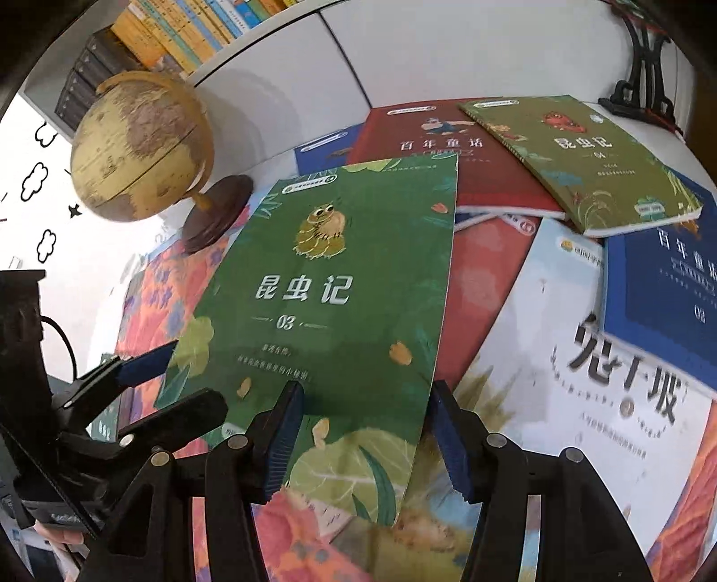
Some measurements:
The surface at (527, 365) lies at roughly 4.5 inches from the camera.
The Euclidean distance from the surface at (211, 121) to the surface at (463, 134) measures 13.3 inches.
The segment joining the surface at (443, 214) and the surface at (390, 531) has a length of 6.8 inches.
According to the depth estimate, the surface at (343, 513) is 4.8 inches from the camera.
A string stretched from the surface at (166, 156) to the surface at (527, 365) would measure 13.2 inches.
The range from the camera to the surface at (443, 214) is 5.8 inches.
